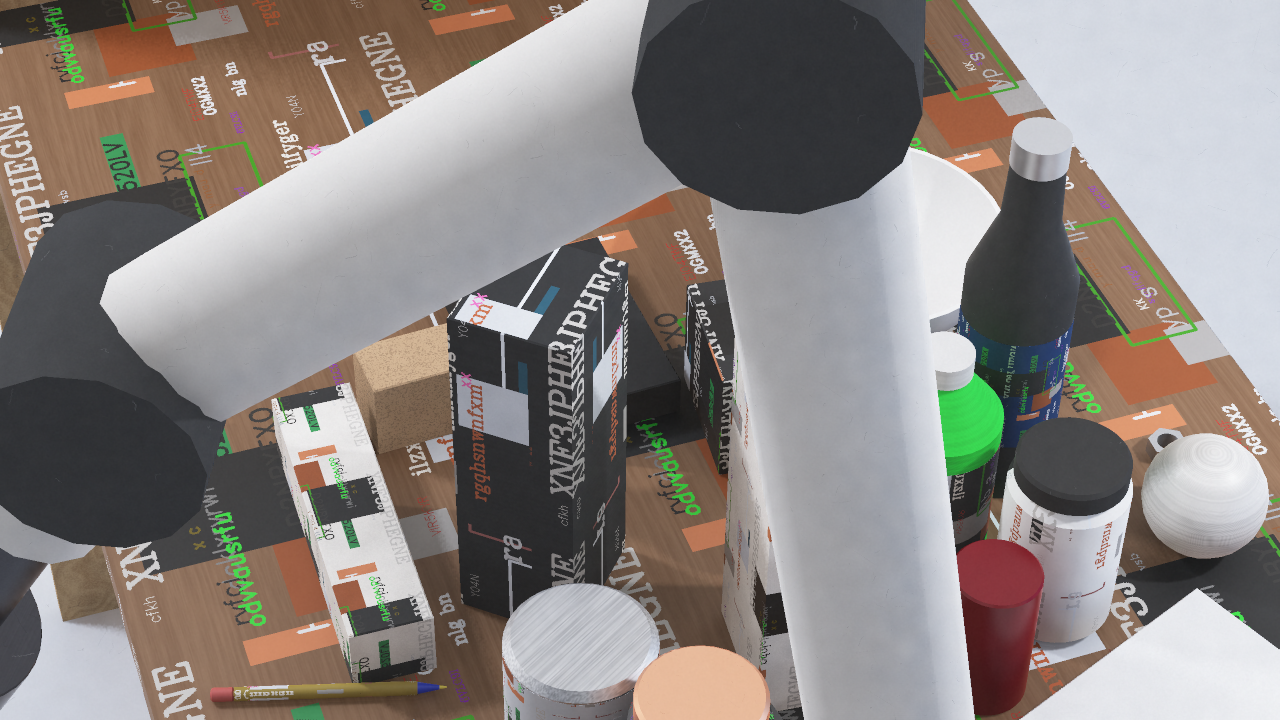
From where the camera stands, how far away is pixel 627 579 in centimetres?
143.7

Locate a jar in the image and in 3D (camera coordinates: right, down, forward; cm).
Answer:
(1070, 519), at (21.4, 7.9, 134.1)

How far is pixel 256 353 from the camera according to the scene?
84.0 centimetres

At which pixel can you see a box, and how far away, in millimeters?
[405, 388], 1475 millimeters

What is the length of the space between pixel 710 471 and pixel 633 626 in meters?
0.239

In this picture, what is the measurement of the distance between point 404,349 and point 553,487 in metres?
0.195

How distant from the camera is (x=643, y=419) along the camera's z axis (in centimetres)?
152.2

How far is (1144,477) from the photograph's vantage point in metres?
1.443

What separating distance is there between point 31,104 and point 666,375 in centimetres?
48.6

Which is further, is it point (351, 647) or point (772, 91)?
point (351, 647)

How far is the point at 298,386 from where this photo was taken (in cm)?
154.0

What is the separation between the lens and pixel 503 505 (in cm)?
135.6

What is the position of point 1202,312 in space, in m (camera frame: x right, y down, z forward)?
(0.518, -0.044, 2.488)

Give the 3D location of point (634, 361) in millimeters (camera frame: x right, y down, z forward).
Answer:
(-3, 1, 1522)

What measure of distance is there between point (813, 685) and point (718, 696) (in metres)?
0.285

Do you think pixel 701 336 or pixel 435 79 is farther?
pixel 435 79

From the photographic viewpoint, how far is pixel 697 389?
1515mm

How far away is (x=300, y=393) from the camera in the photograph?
58.20 inches

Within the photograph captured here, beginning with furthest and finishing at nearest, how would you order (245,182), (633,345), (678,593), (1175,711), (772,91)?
(245,182) > (633,345) > (678,593) > (1175,711) > (772,91)
